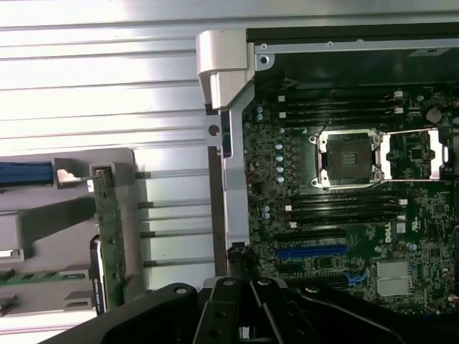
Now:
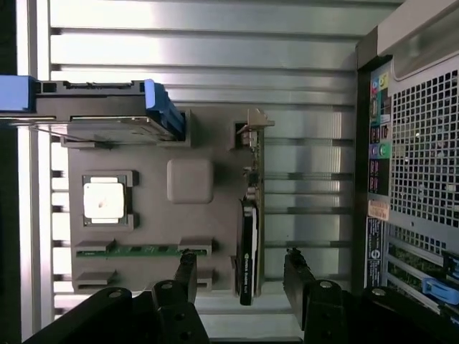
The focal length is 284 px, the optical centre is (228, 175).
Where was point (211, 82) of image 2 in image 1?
[87, 129]
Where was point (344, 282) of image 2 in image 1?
hidden
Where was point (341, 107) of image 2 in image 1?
[200, 141]
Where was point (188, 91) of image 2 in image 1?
[67, 138]
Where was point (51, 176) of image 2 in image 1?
out of view
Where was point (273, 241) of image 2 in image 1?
[151, 261]
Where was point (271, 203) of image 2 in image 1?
[146, 228]
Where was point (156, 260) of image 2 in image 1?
[50, 284]
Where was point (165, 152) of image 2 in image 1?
[50, 192]
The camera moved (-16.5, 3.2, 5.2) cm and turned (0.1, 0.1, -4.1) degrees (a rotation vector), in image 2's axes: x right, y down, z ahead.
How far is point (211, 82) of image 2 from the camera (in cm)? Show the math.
Match in image 1: (87, 129)
Lens distortion: small
Corrected for the turn = (87, 129) rotated by (-0.1, -0.1, 4.1) degrees = (90, 119)
Disparity in x = 90 - 211 = -121 px
Pixels from centre = 90 - 228 = -138 px
Depth = (focal length * move right - pixels from centre * move ahead) / disparity = (284 * (-16.5) - (-138) * 5.2) / (-121) = (-4686 - (-717.6)) / (-121) = -3968.4 / (-121) = 32.8 cm
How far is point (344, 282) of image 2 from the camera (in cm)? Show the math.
Match in image 1: hidden, so can't triangulate
Depth by eye ~ 33.0 cm
